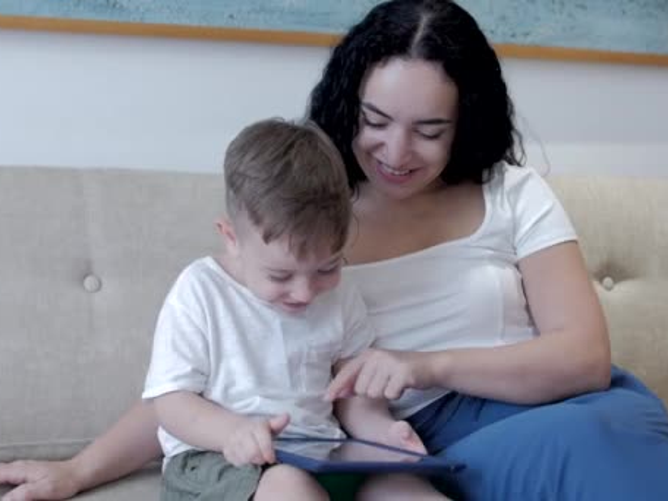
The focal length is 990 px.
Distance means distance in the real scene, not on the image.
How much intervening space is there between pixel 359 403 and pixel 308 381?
0.09 metres

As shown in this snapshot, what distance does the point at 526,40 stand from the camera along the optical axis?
2.06m

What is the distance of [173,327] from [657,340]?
39.1 inches

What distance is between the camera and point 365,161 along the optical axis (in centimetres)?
143

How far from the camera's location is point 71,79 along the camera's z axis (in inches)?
70.9

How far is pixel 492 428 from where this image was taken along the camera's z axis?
1235 mm

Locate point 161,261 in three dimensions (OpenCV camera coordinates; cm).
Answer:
(-28, 2, 159)

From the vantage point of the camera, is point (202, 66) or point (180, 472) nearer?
point (180, 472)

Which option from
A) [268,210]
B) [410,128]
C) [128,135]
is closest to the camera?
[268,210]

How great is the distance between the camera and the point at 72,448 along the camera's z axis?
59.1 inches

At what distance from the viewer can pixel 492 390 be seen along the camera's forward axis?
132cm

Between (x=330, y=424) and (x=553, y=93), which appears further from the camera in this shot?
(x=553, y=93)

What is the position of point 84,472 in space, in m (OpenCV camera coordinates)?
(-0.33, 0.30, 1.33)

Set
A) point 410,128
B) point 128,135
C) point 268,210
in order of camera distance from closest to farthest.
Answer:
point 268,210 < point 410,128 < point 128,135

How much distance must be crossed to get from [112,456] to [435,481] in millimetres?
450

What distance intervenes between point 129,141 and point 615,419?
1.06 meters

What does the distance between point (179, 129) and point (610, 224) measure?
0.83m

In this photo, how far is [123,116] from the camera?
1.84m

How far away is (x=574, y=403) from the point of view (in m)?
1.25

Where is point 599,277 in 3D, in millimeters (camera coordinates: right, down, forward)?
(499, 51, 1830)

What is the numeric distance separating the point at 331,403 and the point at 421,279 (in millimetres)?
247

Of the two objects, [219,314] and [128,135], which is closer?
[219,314]

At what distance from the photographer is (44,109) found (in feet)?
5.89
